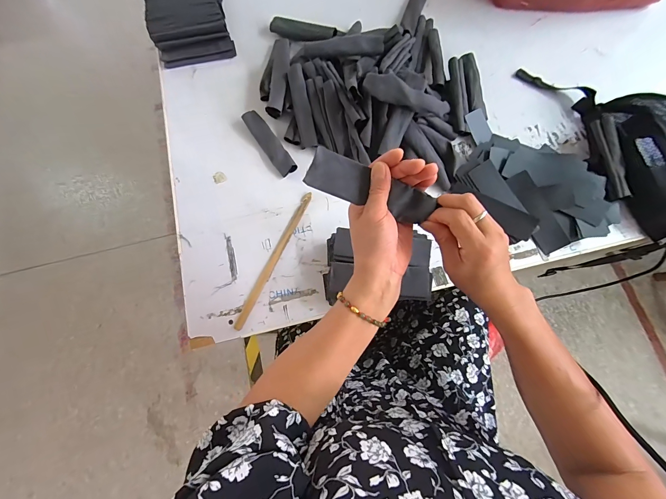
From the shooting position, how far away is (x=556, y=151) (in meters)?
0.59

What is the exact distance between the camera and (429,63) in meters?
0.62

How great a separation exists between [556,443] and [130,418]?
1.40 metres

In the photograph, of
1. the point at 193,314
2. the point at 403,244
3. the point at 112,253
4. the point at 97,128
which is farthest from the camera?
the point at 97,128

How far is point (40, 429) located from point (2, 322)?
51.5 cm

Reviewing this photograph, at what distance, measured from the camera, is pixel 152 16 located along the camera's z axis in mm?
632

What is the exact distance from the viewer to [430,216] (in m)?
0.32

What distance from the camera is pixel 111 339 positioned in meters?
1.21

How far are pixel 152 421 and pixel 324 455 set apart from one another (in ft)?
4.09

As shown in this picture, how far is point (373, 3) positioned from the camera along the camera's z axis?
0.69 metres

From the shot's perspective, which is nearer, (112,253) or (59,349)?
(59,349)

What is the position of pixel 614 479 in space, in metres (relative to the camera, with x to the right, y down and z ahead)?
(0.282, 0.230, 0.302)

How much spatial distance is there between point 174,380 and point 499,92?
1402mm

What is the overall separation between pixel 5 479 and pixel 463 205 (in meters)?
1.88

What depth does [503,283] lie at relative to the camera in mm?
315

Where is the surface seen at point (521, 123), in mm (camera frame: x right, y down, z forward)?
(380, -253, 609)

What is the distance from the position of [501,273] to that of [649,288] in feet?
5.15

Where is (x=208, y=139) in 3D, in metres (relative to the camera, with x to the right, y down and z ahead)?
(-0.249, -0.220, 0.601)

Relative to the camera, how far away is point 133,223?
149.8 cm

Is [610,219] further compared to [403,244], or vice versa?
[610,219]

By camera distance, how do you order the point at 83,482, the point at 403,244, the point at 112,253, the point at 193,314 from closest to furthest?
the point at 403,244
the point at 193,314
the point at 83,482
the point at 112,253

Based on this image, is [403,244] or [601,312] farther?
[601,312]

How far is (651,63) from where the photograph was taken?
0.92 metres
